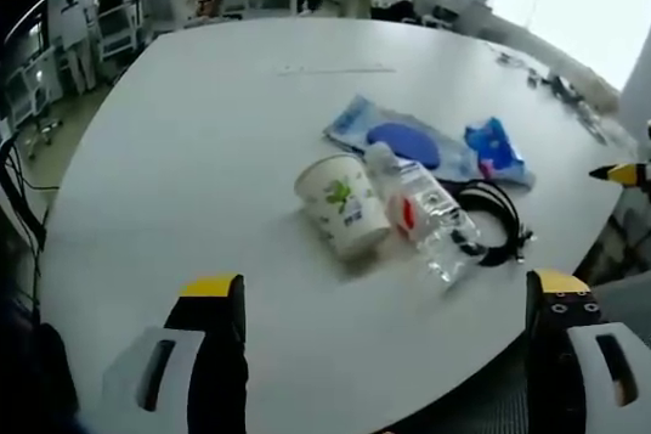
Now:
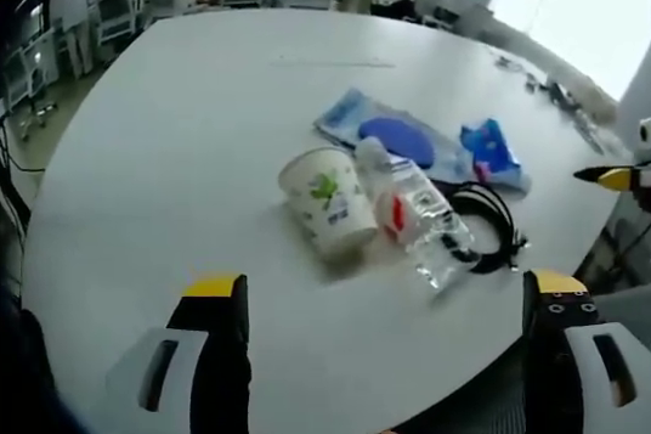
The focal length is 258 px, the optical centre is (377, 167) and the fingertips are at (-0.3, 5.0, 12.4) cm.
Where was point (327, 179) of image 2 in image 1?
[340, 184]
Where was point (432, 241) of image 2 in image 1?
[442, 237]
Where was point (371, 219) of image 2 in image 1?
[383, 219]
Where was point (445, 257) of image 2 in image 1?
[454, 251]
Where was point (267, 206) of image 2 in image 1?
[283, 213]
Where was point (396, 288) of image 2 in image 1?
[408, 284]
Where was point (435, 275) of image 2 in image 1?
[445, 269]
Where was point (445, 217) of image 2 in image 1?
[452, 214]
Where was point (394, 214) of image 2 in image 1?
[404, 214]
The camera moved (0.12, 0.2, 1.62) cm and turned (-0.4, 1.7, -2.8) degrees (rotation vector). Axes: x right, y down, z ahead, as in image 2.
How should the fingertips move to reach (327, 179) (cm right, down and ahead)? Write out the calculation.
In image 1: (340, 184)
Lens distortion: small
With the camera's turn undone = (340, 184) rotated by (0.4, -1.7, 2.8) degrees = (331, 180)
Parallax in x = 331 - 327 = 4 px, too small to triangulate
Depth ~ 20.6 cm
Right of the camera = (x - centre x) * depth / focal length = (327 - 377) * 20.6 / 258 = -4.0 cm
Down from the camera = (y - centre y) * depth / focal length = (179 - 167) * 20.6 / 258 = 1.0 cm
Offset = (right, down, depth) - fingertips = (-4.0, 1.0, 20.6) - (-0.3, 5.0, 12.4) = (-3.7, -4.0, 8.2) cm
Between the fingers? no
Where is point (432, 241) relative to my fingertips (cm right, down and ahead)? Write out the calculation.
In image 1: (442, 237)
Lens distortion: small
With the camera's turn undone = (442, 237) rotated by (0.4, -1.7, 2.8) degrees = (430, 237)
Parallax in y = 237 - 241 = -4 px, too small to triangulate
Depth ~ 25.0 cm
Right of the camera ~ 5.6 cm
Down from the camera ~ 7.5 cm
Offset = (right, down, depth) - fingertips = (5.6, 7.5, 25.0) - (-0.3, 5.0, 12.4) = (5.9, 2.5, 12.6) cm
Between the fingers? no
